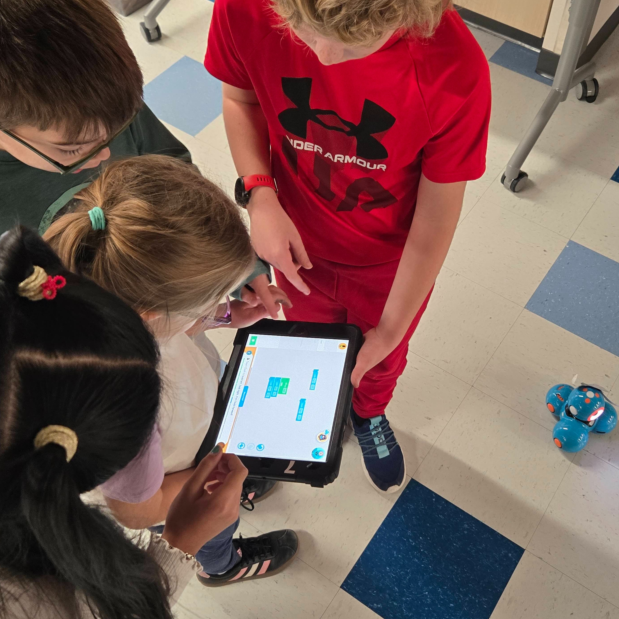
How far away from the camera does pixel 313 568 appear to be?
4.93ft

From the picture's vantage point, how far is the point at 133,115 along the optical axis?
2.88 feet

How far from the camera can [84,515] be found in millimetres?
576

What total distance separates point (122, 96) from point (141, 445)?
18.9 inches

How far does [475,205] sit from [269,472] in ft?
4.23

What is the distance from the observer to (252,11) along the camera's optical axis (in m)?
0.88

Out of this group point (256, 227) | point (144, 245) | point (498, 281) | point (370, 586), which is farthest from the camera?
point (498, 281)

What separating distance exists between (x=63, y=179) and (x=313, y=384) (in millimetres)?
583

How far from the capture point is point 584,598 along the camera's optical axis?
1.42 metres

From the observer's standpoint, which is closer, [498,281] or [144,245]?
[144,245]

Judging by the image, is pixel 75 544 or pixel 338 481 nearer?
pixel 75 544

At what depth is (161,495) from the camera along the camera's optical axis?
953 millimetres

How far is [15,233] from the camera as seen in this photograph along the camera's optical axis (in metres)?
0.61

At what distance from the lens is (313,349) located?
3.96 feet

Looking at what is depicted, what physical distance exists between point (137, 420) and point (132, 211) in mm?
306

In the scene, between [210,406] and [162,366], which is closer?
[162,366]

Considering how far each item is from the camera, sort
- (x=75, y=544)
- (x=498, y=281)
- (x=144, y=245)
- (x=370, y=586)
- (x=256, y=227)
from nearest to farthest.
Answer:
(x=75, y=544), (x=144, y=245), (x=256, y=227), (x=370, y=586), (x=498, y=281)

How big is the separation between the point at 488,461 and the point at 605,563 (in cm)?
35

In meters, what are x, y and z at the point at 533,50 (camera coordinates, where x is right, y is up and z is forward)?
(0.89, 1.03, 2.36)

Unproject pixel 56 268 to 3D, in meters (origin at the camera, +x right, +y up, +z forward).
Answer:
(-0.27, 0.04, 0.64)

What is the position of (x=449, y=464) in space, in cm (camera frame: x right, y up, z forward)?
(38, -42, 161)

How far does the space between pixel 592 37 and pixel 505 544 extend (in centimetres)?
180

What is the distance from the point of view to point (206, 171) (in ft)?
7.11
